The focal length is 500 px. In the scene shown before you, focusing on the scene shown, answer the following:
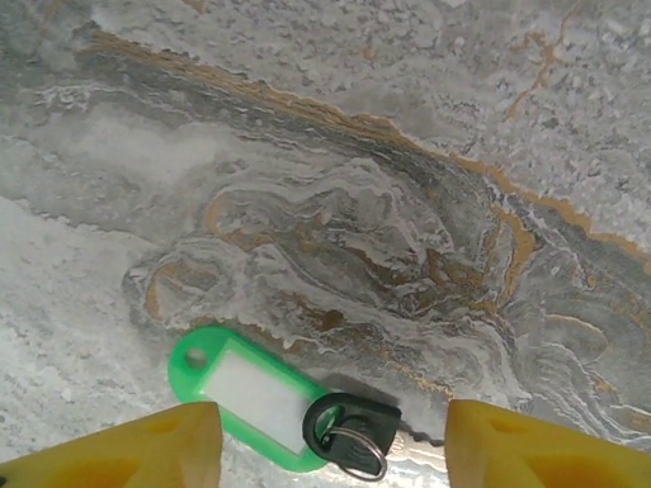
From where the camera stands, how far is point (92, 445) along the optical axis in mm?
73

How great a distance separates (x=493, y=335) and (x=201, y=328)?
0.238ft

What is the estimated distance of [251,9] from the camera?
4.62 inches

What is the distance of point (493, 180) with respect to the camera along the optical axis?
0.117 metres

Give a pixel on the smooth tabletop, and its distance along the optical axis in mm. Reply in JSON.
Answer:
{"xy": [446, 128], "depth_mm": 117}

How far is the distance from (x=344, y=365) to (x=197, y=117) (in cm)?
7.1

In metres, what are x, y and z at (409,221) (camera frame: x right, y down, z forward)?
(0.020, -0.005, 0.120)

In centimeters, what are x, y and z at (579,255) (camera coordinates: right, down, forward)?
(6.0, 0.3, 11.8)

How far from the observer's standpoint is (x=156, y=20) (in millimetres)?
119

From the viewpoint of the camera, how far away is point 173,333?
128 mm

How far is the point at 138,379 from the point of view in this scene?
0.130m

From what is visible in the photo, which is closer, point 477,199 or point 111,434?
point 111,434

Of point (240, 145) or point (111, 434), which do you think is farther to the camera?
point (240, 145)

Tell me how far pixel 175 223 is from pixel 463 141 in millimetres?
73

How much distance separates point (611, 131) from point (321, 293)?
7.8cm

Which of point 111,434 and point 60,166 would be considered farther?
point 60,166

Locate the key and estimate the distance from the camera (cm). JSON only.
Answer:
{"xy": [253, 394], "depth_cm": 12.5}

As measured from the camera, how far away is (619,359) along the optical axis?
0.120 m

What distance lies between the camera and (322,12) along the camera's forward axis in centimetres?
11.6
